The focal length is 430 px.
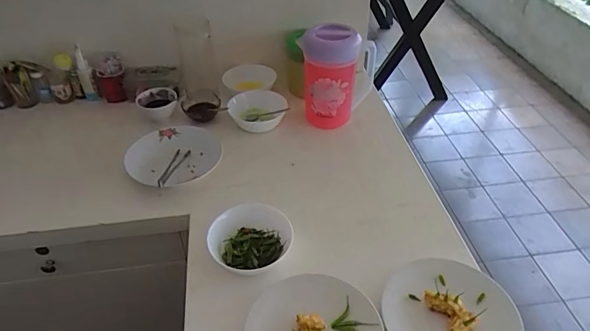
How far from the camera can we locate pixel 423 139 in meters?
2.284

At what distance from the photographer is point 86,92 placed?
3.611ft

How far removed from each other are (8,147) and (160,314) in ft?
1.823

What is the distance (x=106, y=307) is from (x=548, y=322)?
1.398 metres

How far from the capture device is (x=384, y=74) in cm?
238.0

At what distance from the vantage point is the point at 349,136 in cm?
100.6

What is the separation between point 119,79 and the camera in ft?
3.545

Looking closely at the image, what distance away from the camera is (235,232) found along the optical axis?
77.1 cm

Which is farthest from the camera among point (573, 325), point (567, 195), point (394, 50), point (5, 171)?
point (394, 50)

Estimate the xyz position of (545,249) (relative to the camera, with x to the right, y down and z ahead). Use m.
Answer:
(0.985, 0.331, 1.685)

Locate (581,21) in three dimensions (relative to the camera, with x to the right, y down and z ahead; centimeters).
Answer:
(154.8, -77.8, 232.3)

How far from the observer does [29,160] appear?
3.389 ft

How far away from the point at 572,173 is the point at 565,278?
0.665 metres

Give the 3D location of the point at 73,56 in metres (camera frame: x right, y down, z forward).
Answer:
(-0.534, -0.263, 1.034)

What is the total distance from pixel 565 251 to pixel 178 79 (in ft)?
5.158

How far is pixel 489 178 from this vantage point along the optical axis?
1.999 meters

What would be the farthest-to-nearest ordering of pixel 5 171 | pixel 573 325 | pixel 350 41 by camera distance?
1. pixel 573 325
2. pixel 5 171
3. pixel 350 41

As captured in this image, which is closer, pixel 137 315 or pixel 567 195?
pixel 137 315

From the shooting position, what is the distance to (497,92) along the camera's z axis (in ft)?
8.466

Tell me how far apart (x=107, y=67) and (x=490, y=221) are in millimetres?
1552

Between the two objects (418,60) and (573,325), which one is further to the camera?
(418,60)

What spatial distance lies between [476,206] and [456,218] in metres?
0.122
